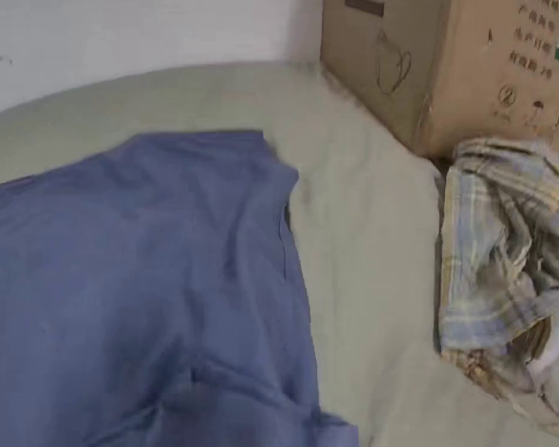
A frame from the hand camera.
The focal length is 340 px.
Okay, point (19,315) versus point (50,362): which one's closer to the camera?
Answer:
Point (50,362).
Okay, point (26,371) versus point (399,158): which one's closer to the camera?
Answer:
Point (26,371).
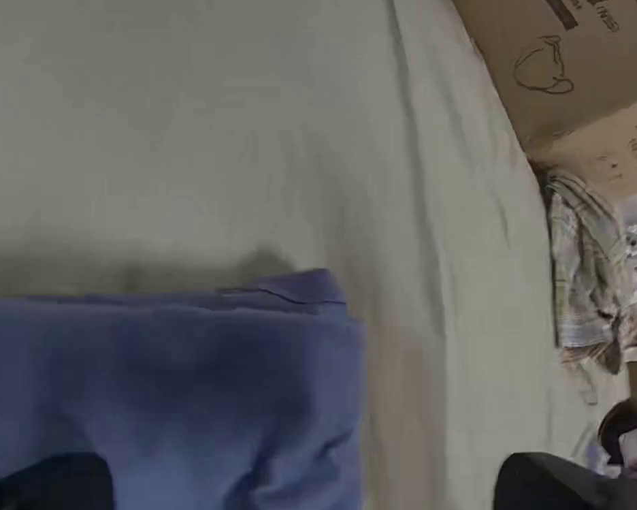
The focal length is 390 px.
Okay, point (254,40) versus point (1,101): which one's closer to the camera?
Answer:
Point (1,101).
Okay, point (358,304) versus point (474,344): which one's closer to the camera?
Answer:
Point (358,304).
